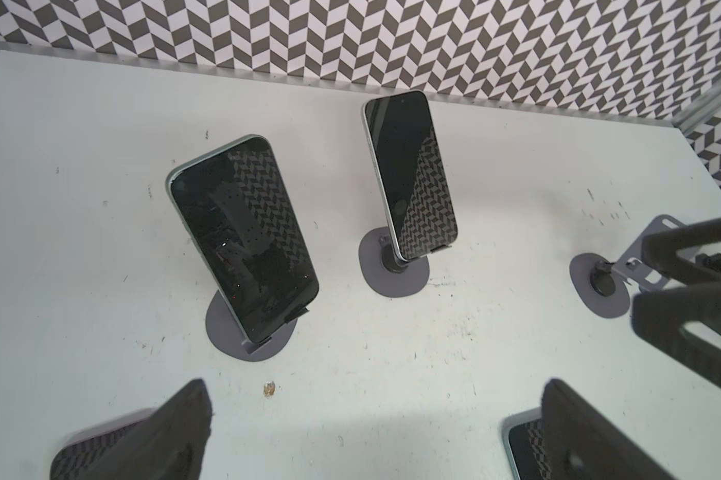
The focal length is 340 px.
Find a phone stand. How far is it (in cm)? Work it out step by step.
Location: (394, 277)
Endpoints: (360, 243), (421, 289)
Size in pixels = sqrt((421 - 360)^2 + (289 - 243)^2) = 76 px
Actual size: about 8.4 cm
Depth = focal length * actual size / size in pixels = 340 * 8.4 / 76 = 37.6 cm
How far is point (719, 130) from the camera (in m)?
0.694
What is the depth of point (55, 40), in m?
0.457
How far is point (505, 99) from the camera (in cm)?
63.2
